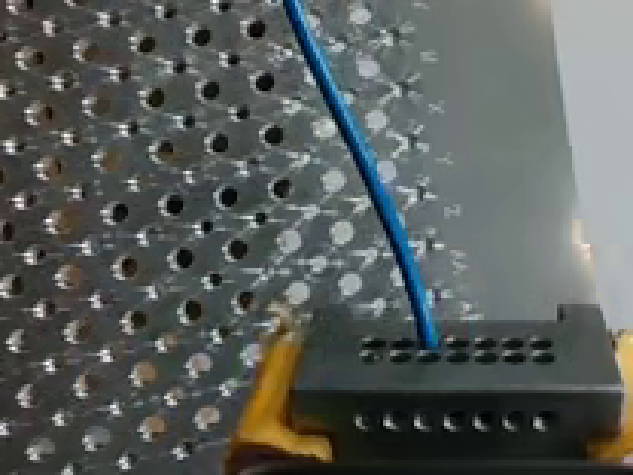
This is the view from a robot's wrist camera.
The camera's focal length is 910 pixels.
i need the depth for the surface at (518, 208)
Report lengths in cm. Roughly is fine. 34 cm
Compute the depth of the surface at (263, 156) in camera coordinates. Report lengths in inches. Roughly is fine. 14 in
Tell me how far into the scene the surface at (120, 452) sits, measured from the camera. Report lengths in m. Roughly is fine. 0.35 m
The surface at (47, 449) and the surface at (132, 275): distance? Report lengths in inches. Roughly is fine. 3 in
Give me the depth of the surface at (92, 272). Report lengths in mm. 349 mm
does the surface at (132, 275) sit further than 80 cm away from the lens no
